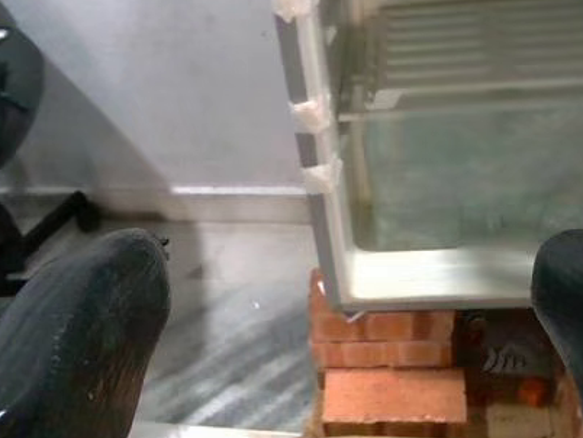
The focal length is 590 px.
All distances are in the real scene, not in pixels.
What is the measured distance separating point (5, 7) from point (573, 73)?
0.94m

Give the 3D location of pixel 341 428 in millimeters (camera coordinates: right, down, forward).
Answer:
(71, 296, 829)

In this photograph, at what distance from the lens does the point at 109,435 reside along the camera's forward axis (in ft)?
0.26

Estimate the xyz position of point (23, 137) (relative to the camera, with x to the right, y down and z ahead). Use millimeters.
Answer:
(-392, -120, 890)

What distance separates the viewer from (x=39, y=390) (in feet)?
0.20

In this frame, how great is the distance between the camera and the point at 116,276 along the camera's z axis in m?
0.08

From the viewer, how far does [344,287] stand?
2.494ft

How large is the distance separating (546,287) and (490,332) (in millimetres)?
923

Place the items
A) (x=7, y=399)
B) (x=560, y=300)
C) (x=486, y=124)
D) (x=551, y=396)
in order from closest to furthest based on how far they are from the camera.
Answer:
(x=7, y=399) → (x=560, y=300) → (x=486, y=124) → (x=551, y=396)

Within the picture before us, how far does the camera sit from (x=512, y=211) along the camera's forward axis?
756mm

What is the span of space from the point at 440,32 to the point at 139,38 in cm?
54.2

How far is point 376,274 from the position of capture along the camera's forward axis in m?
0.79

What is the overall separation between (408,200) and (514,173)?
13.6cm

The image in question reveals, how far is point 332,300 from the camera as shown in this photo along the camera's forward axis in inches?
30.50

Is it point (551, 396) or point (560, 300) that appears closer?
point (560, 300)

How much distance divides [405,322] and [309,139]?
33.8cm

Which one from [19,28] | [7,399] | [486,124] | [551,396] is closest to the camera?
[7,399]

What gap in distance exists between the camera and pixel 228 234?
50.07 inches

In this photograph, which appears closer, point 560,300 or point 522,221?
point 560,300

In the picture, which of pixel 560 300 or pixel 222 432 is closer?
pixel 560 300

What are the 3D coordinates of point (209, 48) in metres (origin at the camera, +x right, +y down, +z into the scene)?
(-0.138, -0.290, 1.019)

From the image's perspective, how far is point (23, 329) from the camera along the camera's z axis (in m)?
0.07

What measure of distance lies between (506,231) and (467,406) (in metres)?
0.28
